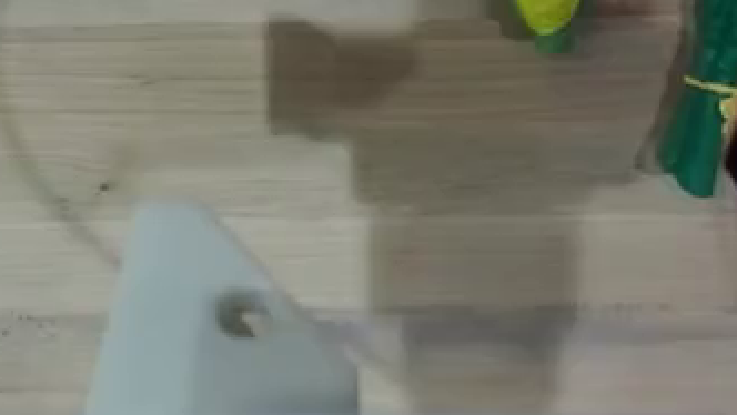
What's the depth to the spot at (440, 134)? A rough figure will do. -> I'd estimate 370 millimeters.
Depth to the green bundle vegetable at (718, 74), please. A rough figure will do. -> Somewhere near 353 millimeters.
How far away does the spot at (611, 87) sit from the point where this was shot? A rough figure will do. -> Its depth is about 367 millimeters.
